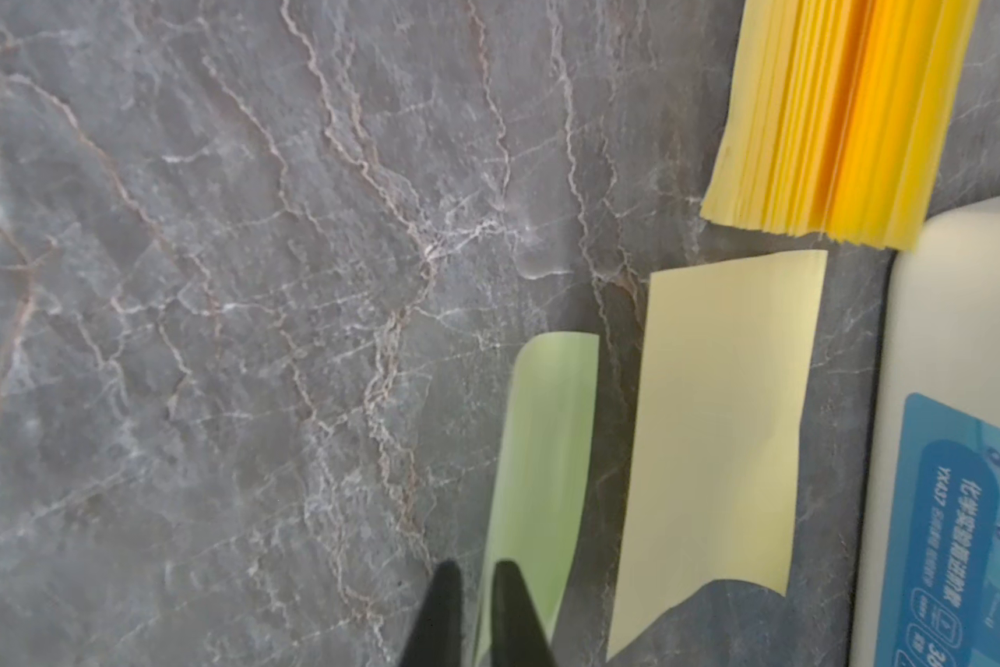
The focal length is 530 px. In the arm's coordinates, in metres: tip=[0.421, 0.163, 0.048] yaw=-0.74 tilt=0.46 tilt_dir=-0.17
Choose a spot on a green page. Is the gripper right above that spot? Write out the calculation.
Green page: at (544, 453)
Spot straight below the gripper: (412, 476)
Error right in the picture: about 0.033 m
Error up in the picture: about 0.003 m
Picture right, in the arm's axes = (cos(yaw), sin(yaw)) = (cos(-0.74), sin(-0.74)) = (0.738, -0.674)
Picture up, in the arm's axes = (-sin(yaw), cos(yaw)) = (0.674, 0.738)
Move = error right * picture right + error up * picture up = 0.033 * (0.738, -0.674) + 0.003 * (0.674, 0.738) = (0.026, -0.020) m
Target = tip + move = (0.421, 0.163) + (0.026, -0.020) = (0.447, 0.143) m
Length of the move = sqrt(0.026^2 + (-0.020)^2) = 0.033 m
Lined up (within 0.02 m)? 0.033 >= 0.02, so no
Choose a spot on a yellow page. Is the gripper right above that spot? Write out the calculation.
Yellow page: at (720, 422)
Spot straight below the gripper: (412, 476)
Error right in the picture: about 0.093 m
Error up in the picture: about 0.001 m
Picture right, in the arm's axes = (cos(yaw), sin(yaw)) = (cos(-0.74), sin(-0.74)) = (0.738, -0.674)
Picture up, in the arm's axes = (-sin(yaw), cos(yaw)) = (0.674, 0.738)
Move = error right * picture right + error up * picture up = 0.093 * (0.738, -0.674) + 0.001 * (0.674, 0.738) = (0.069, -0.062) m
Target = tip + move = (0.421, 0.163) + (0.069, -0.062) = (0.490, 0.101) m
Length of the move = sqrt(0.069^2 + (-0.062)^2) = 0.093 m
Lined up (within 0.02 m)? 0.093 >= 0.02, so no
